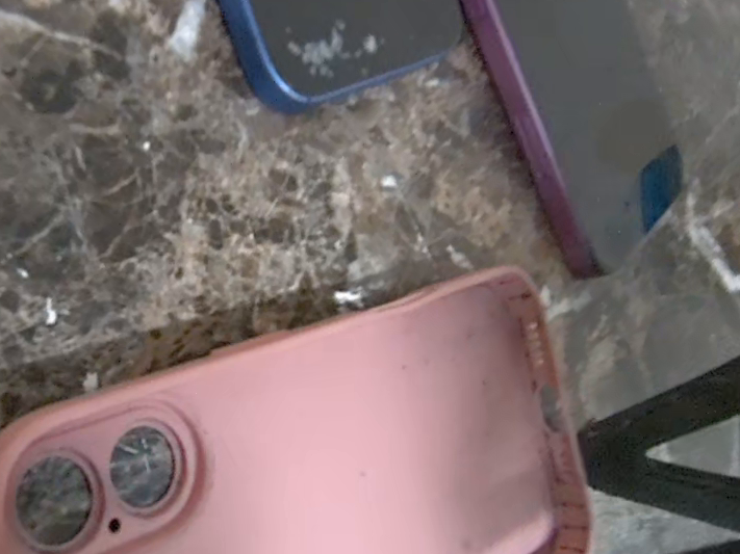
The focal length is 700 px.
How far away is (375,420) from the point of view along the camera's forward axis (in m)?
0.159

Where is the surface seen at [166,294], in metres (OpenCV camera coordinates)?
(-0.038, 0.003, 0.128)

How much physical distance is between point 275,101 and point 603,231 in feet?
0.389

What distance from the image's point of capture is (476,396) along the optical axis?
0.187 metres

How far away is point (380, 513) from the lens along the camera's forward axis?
0.512 ft

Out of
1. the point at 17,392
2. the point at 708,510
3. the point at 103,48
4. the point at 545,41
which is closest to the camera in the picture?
the point at 17,392

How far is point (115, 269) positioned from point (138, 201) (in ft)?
0.046

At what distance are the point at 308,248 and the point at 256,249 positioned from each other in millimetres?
15

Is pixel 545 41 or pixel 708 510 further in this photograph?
pixel 545 41

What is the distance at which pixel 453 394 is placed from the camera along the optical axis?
18.1 centimetres

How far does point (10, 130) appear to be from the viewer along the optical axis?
0.110 m

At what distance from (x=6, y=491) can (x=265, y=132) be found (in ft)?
0.292

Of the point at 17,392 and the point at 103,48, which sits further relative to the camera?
the point at 103,48

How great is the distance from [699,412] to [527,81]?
90 mm

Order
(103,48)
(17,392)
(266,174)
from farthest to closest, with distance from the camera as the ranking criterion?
(266,174), (103,48), (17,392)

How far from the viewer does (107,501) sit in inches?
4.35

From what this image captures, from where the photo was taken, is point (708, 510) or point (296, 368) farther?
point (708, 510)

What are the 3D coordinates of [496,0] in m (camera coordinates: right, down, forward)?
(0.030, -0.069, 0.213)

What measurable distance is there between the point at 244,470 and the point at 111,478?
2.7 centimetres

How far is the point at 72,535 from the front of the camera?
0.106 metres

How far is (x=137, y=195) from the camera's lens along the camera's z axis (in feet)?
0.416

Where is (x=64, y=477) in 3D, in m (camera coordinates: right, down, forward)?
(-0.050, 0.031, 0.107)

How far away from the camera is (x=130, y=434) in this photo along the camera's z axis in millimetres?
117
